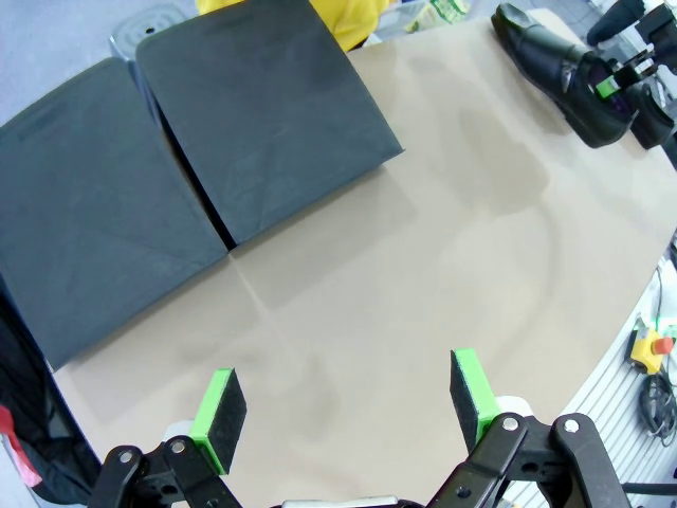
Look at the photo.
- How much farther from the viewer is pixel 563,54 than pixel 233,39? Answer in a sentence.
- The offset in depth of pixel 563,54 relative to pixel 233,39 is 0.088 m.
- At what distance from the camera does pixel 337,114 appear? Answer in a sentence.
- Relative to the camera, pixel 337,114 sits at a depth of 0.395 m.
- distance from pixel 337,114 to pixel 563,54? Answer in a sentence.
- Pixel 563,54 lies at a distance from pixel 337,114 of about 0.368 m.
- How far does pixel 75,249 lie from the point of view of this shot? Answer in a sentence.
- From the viewpoint of this photo, pixel 75,249 is 0.297 m away.
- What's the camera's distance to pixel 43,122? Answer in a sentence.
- From where the picture was taken, pixel 43,122 is about 0.283 m away.
